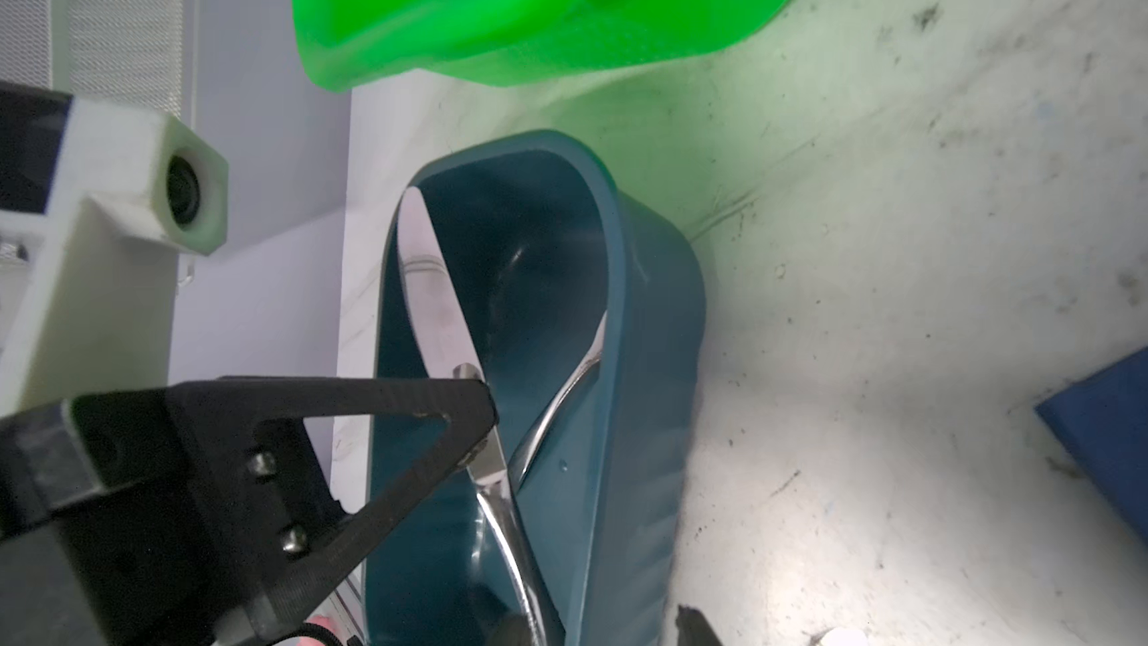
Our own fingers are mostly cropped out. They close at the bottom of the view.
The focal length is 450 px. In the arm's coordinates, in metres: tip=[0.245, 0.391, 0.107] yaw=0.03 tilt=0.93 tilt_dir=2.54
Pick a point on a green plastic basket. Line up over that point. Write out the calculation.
Green plastic basket: pixel (499, 35)
Where the gripper would land: (775, 540)
Error right in the picture ≈ -0.021 m
Error up in the picture ≈ 0.127 m
Picture right, in the arm's axes = (cos(yaw), sin(yaw)) = (cos(0.03), sin(0.03)) = (1.000, 0.030)
Picture up, in the arm's axes = (-sin(yaw), cos(yaw)) = (-0.030, 1.000)
Move = error right × picture right + error up × picture up = -0.021 × (1.000, 0.030) + 0.127 × (-0.030, 1.000) = (-0.025, 0.126) m
Goal = tip + move = (0.245, 0.391) + (-0.025, 0.126) = (0.220, 0.517) m
Length of the move = √((-0.025)² + 0.126²) = 0.128 m
Already lined up (within 0.02 m)? 0.128 ≥ 0.02, so no
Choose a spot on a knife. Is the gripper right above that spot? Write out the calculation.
Knife: pixel (441, 331)
Where the gripper would land: (775, 540)
Error right in the picture ≈ -0.091 m
Error up in the picture ≈ 0.069 m
Picture right, in the arm's axes = (cos(yaw), sin(yaw)) = (cos(0.03), sin(0.03)) = (1.000, 0.030)
Picture up, in the arm's axes = (-sin(yaw), cos(yaw)) = (-0.030, 1.000)
Move = error right × picture right + error up × picture up = -0.091 × (1.000, 0.030) + 0.069 × (-0.030, 1.000) = (-0.093, 0.066) m
Goal = tip + move = (0.245, 0.391) + (-0.093, 0.066) = (0.152, 0.457) m
Length of the move = √((-0.093)² + 0.066²) = 0.114 m
Lined up (within 0.02 m)? 0.114 ≥ 0.02, so no
